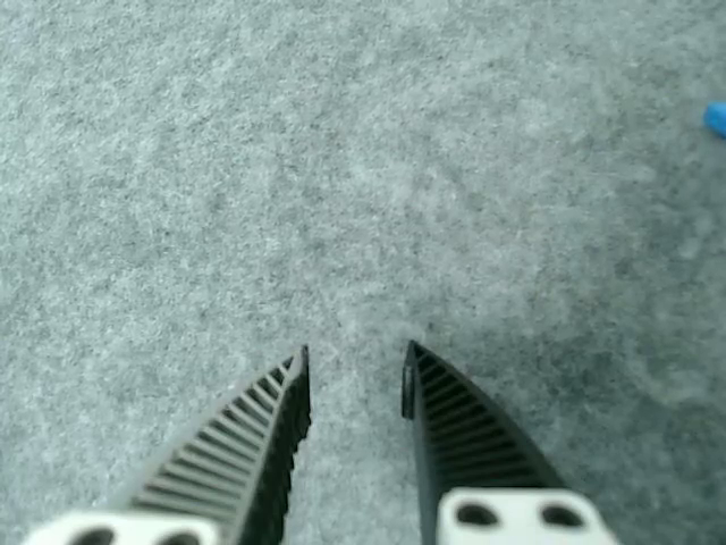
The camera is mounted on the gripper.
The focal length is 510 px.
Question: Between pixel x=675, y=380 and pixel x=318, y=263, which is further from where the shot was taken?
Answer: Pixel x=318, y=263 is deeper.

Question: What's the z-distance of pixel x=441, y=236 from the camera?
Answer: It's about 14.9 cm away.

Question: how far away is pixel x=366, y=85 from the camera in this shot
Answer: Looks like 16.7 cm.

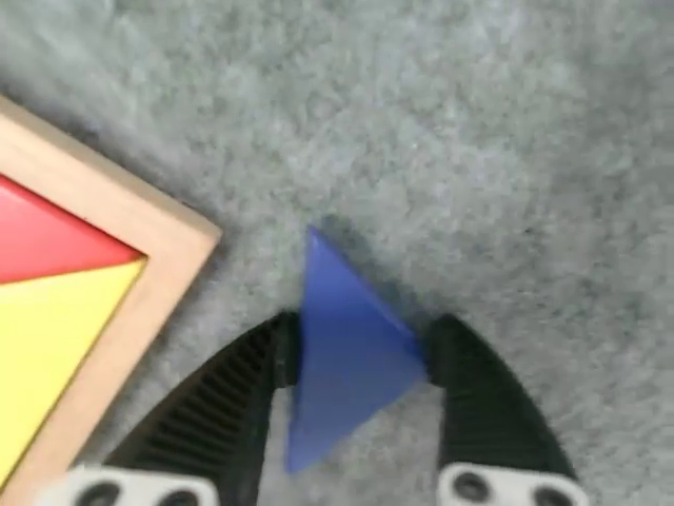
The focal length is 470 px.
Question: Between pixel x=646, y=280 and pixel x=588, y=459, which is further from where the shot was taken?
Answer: Pixel x=588, y=459 is deeper.

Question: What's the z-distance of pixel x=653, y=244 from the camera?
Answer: It's about 11.8 cm away.

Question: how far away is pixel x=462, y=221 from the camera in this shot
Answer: Looks like 11.1 cm.

